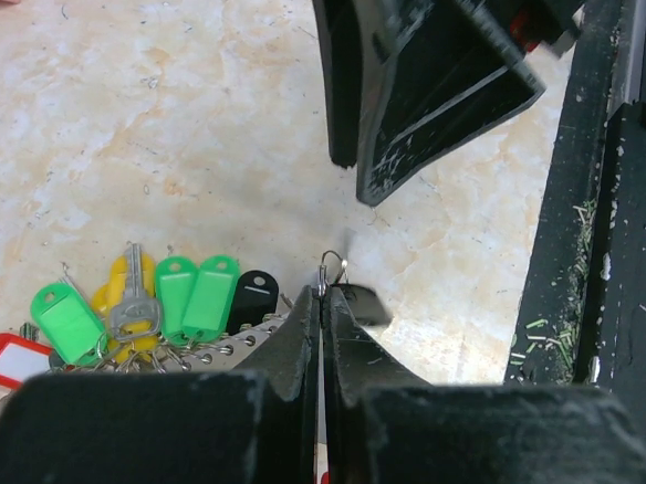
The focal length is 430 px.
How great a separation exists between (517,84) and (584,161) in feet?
0.655

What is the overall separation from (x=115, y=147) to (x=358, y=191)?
6.59 inches

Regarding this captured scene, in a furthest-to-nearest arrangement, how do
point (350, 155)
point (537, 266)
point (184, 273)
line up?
point (537, 266), point (184, 273), point (350, 155)

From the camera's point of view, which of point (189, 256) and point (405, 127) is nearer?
point (405, 127)

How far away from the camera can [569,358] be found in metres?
0.239

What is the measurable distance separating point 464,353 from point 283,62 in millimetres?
227

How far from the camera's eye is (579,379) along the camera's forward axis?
0.743 ft

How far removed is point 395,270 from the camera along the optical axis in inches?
9.40

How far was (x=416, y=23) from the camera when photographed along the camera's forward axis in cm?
12.0

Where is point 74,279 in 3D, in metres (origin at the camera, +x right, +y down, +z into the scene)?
(-0.129, 0.019, 0.222)

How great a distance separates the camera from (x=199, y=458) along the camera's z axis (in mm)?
31

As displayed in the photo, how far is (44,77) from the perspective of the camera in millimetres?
283

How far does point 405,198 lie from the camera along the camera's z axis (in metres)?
0.261

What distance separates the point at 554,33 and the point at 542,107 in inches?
7.56

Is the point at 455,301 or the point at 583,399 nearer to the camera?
the point at 583,399

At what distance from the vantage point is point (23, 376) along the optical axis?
19.3 cm

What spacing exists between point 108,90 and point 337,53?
0.192 meters

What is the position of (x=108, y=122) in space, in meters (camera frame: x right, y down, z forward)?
(-0.135, -0.076, 0.270)

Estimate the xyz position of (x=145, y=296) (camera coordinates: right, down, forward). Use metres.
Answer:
(-0.088, 0.027, 0.214)

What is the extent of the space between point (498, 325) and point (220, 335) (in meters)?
0.144

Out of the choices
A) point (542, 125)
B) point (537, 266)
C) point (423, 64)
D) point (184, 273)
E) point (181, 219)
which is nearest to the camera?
point (423, 64)

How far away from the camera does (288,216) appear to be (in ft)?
0.818
